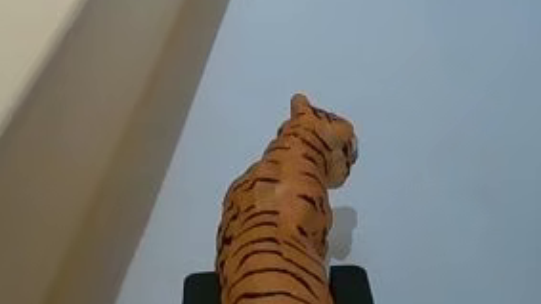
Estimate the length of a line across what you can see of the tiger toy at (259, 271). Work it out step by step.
Actual size ≈ 2.4 cm
Opposite edges: (216, 270), (327, 274)
Size in the image = sqrt((327 - 216)^2 + (274 - 270)^2) = 111 px
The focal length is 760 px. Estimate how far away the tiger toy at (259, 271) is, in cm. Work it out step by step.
Distance = focal length * actual size / size in the image = 760 * 2.4 / 111 = 16.4 cm
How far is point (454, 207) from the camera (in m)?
0.229
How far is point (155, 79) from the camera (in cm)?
25.9
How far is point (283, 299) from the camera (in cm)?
15.4
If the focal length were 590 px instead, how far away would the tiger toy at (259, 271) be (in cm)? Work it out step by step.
Distance = focal length * actual size / size in the image = 590 * 2.4 / 111 = 12.8 cm
